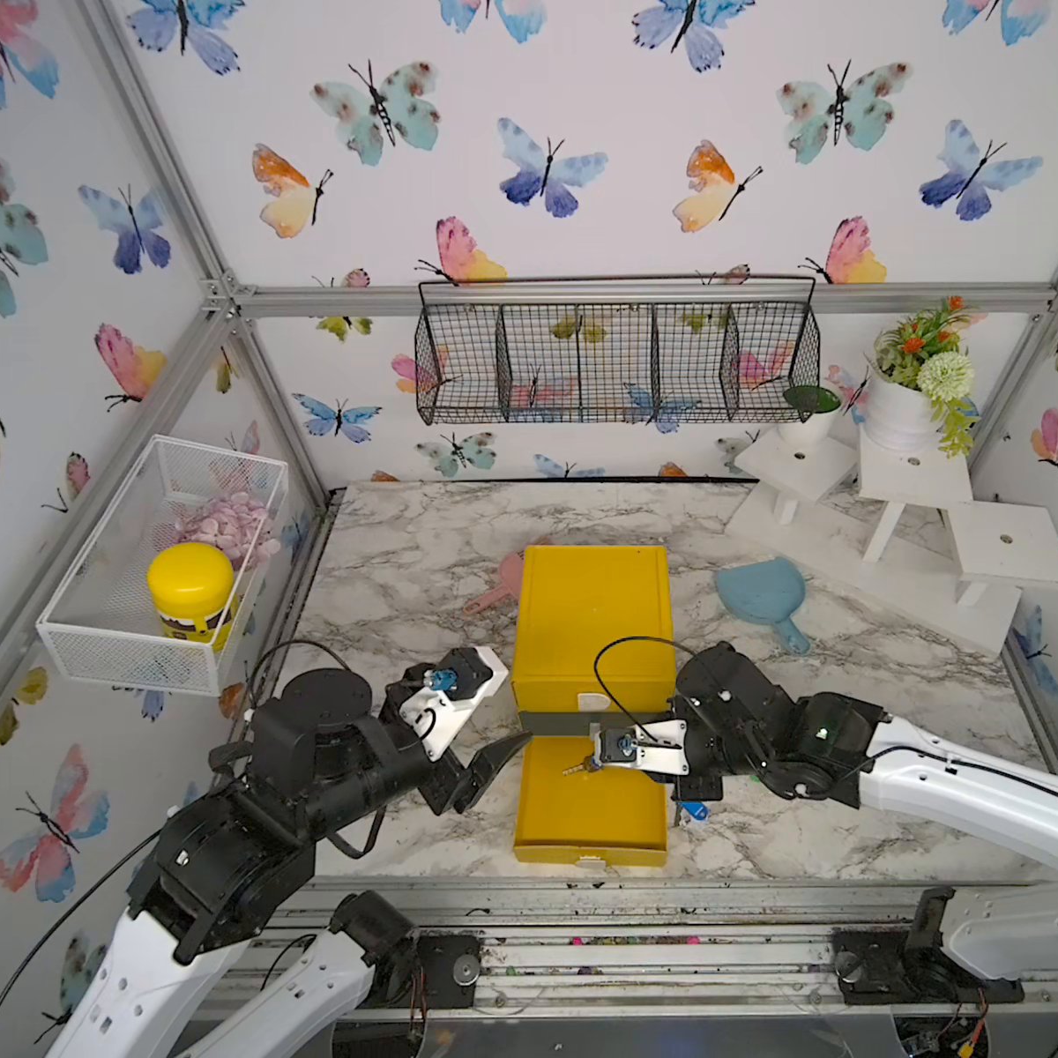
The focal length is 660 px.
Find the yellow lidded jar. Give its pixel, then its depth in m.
(189, 585), 0.644 m
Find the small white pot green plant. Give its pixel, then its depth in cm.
(813, 409), 102.8 cm
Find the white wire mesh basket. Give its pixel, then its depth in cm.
(162, 596), 64.3 cm
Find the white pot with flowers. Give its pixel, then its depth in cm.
(919, 394), 86.7 cm
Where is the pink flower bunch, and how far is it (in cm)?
(238, 524), 70.4 cm
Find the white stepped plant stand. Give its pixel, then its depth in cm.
(999, 548), 95.1 cm
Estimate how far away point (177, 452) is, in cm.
76.6
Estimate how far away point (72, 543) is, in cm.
64.2
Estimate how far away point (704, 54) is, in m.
0.76
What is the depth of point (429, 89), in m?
0.78
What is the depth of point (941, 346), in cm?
87.6
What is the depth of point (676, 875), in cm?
82.5
